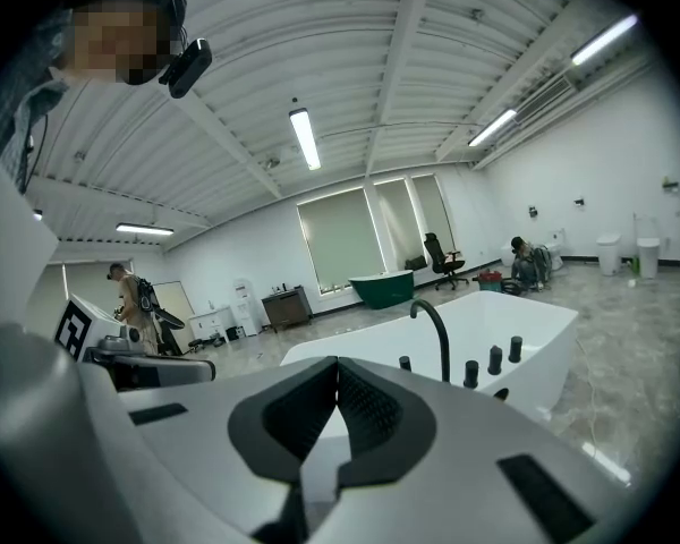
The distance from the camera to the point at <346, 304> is 4.013 meters.
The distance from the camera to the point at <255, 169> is 2.379 meters.
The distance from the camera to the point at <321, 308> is 3.986 meters.
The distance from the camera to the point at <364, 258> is 4.103 meters.
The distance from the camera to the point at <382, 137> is 2.640 meters.
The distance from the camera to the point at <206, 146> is 1.627 meters.
